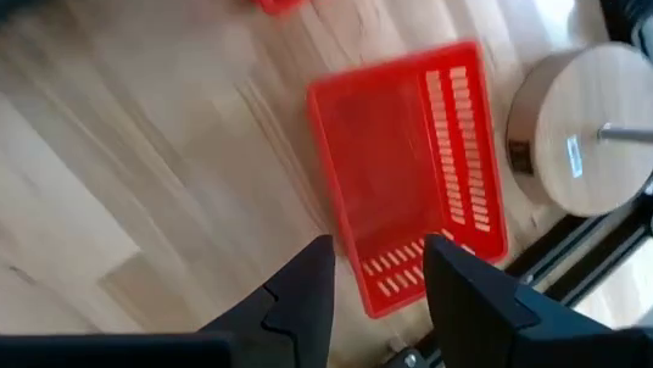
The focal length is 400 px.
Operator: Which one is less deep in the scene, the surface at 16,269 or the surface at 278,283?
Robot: surface at 278,283
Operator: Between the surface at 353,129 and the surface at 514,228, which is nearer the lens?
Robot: surface at 353,129
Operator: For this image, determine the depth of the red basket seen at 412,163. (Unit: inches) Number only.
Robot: 11.8
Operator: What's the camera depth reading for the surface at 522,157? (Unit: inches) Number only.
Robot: 12.3
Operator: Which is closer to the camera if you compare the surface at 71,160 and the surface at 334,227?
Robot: surface at 71,160
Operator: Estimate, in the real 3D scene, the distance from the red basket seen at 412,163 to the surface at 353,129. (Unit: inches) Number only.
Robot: 2.2
